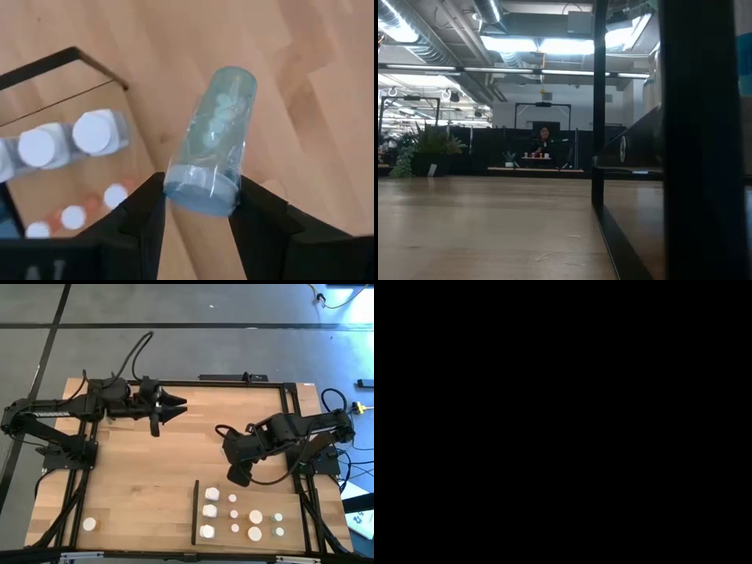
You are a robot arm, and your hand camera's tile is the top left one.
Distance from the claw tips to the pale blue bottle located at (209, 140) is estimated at 2 cm.
